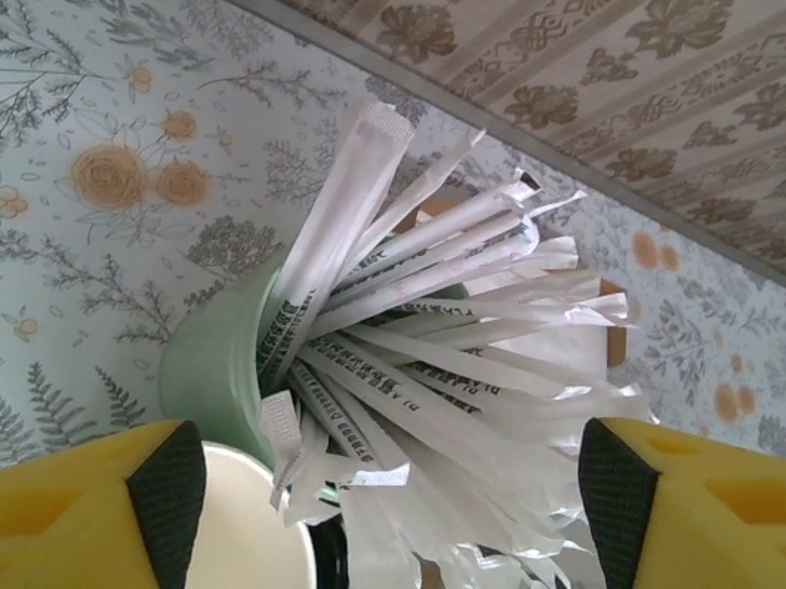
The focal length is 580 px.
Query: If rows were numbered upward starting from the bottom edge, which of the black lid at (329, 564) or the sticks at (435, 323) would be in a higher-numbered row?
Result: the sticks
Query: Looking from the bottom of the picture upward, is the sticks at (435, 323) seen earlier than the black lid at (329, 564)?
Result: no
